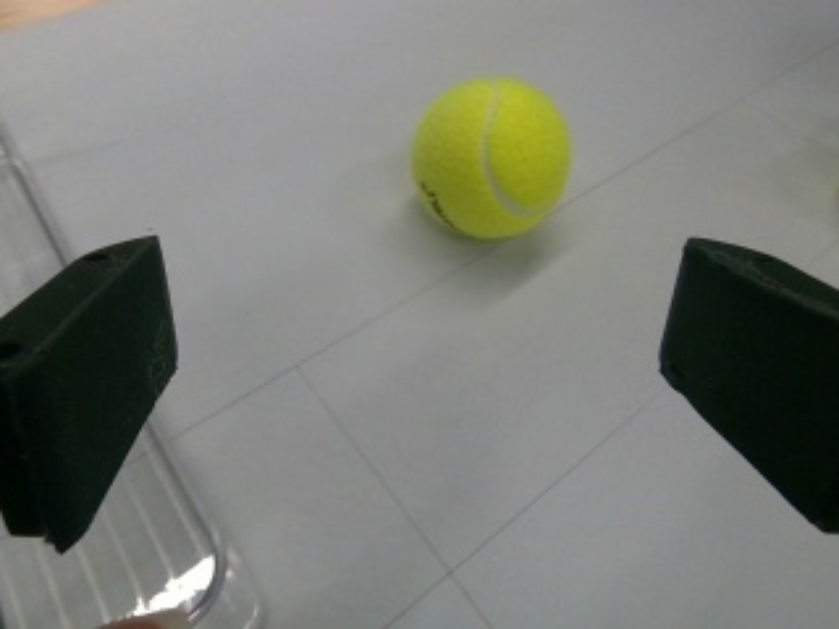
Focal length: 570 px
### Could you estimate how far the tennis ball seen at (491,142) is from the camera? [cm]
Along the camera's viewing axis, the tennis ball seen at (491,142) is 21.2 centimeters out.

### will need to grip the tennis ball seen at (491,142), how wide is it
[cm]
Edge to edge, the tennis ball seen at (491,142) spans 6.2 centimeters.

